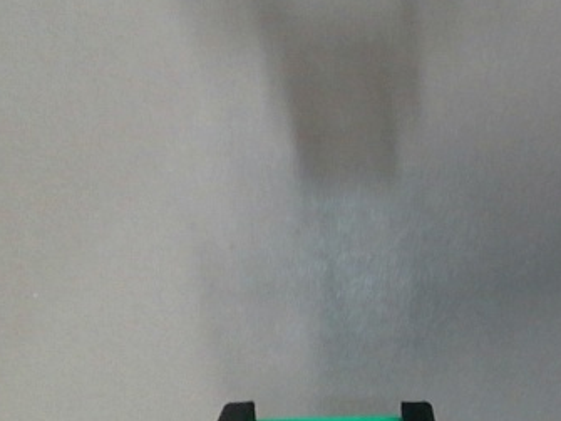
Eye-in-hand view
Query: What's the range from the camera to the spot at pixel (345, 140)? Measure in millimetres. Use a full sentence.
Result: The distance between the camera and the spot at pixel (345, 140) comes out to 226 mm.
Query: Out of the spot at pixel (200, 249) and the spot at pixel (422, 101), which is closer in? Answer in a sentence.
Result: In the depth comparison of the spot at pixel (200, 249) and the spot at pixel (422, 101), the closer one is the spot at pixel (422, 101).
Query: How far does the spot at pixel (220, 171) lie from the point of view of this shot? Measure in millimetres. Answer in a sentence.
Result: In camera coordinates, the spot at pixel (220, 171) has a depth of 237 mm.
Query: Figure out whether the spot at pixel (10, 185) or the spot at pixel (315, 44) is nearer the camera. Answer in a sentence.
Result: Of the spot at pixel (315, 44) and the spot at pixel (10, 185), the one in front from the camera's view is the spot at pixel (315, 44).
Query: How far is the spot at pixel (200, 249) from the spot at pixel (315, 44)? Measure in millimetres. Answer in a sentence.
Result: Going straight from the spot at pixel (200, 249) to the spot at pixel (315, 44) covers 89 mm.
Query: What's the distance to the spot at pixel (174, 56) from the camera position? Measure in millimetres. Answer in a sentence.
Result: In camera coordinates, the spot at pixel (174, 56) has a depth of 220 mm.
